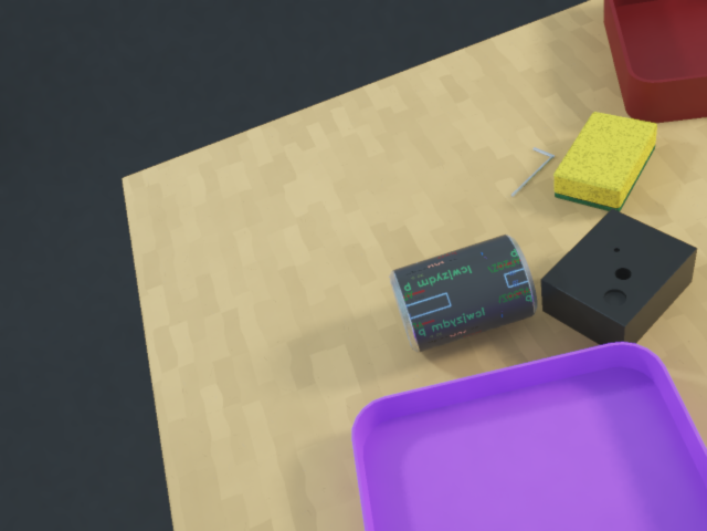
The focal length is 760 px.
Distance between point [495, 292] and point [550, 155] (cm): 24 centimeters
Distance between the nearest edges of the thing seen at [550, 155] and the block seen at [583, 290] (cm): 11 centimeters
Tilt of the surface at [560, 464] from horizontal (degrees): 0°
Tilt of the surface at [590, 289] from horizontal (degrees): 0°
